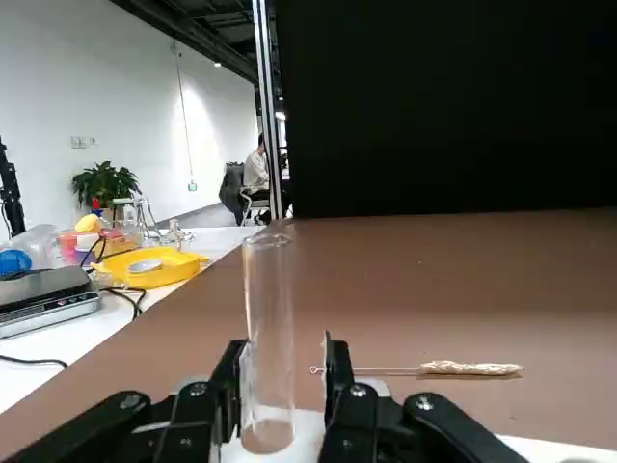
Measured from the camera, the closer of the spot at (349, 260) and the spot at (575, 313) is the spot at (575, 313).
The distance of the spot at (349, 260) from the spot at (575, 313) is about 0.388 m.
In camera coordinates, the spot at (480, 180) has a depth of 1.168 m.
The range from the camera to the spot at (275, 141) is 1.211 m.
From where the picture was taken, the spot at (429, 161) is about 1.183 m away.
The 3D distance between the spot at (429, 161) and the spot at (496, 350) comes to 0.896 m.
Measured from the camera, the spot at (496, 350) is 0.382 m away.
